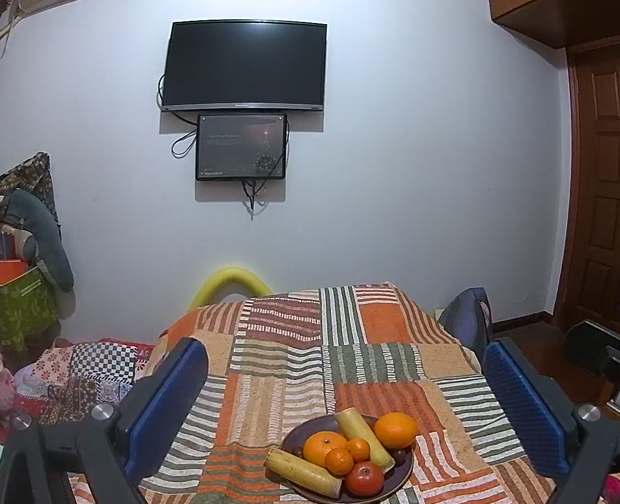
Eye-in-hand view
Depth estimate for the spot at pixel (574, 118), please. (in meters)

1.602 meters

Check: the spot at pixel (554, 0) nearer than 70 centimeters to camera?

No

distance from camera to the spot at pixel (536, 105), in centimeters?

166.4 centimeters

